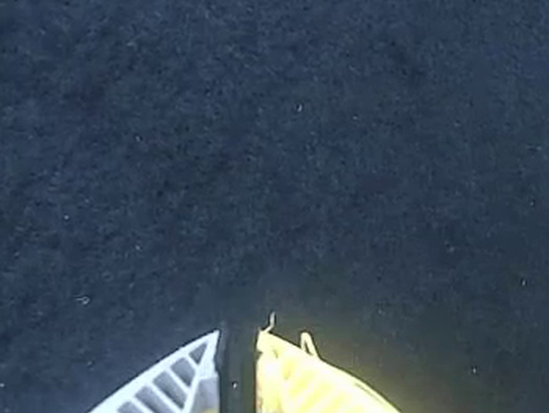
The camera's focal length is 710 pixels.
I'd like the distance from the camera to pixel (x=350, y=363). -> 19.4 centimetres
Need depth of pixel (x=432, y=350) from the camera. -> 20.2 centimetres
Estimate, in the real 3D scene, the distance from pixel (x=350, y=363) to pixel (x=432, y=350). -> 2.6 centimetres
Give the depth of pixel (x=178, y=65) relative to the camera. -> 22.2 centimetres
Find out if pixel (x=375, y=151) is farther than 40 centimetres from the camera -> no
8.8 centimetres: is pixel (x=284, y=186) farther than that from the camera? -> yes
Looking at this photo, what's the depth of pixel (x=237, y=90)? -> 22.4 centimetres
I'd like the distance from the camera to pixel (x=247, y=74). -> 22.8 centimetres
